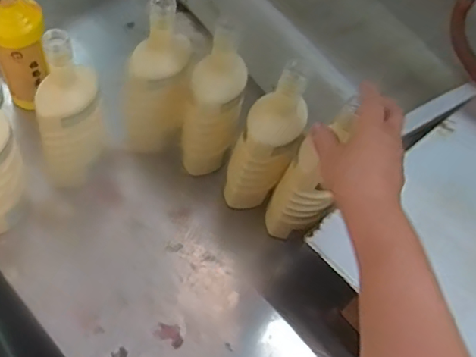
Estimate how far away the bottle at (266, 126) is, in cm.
63.8
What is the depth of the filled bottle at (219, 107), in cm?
65.8
